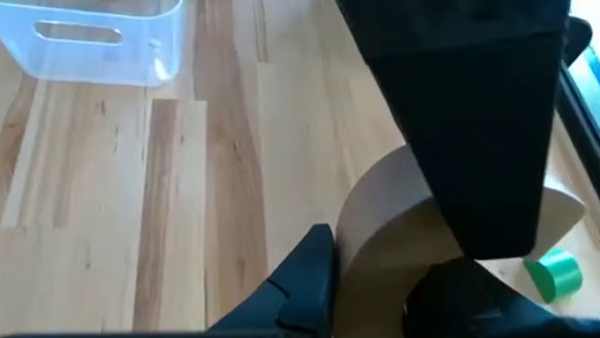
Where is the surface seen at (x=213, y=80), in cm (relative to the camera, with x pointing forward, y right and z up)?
(39.4, -7.7, 7.9)

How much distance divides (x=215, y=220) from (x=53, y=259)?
10.8cm

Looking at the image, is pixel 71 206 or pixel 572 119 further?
pixel 572 119

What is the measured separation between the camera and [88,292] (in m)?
0.29

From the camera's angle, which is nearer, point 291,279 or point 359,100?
point 291,279

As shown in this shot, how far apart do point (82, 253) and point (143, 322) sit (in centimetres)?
6.3

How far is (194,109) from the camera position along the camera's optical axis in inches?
14.73

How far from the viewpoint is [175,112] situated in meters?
0.37

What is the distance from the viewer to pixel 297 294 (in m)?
0.07

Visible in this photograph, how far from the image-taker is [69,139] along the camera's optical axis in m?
0.34

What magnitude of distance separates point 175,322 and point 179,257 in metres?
0.04

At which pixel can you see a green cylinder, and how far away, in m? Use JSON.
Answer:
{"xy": [553, 276], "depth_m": 0.328}

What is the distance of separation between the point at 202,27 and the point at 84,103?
13.2 cm

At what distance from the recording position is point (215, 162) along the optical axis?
13.85 inches

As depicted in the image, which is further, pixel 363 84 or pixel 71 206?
pixel 363 84

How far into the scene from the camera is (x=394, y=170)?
3.64 inches

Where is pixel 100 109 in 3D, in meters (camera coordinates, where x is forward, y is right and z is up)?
(0.358, -0.160, 0.048)

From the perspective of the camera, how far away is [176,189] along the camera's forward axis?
0.34 metres
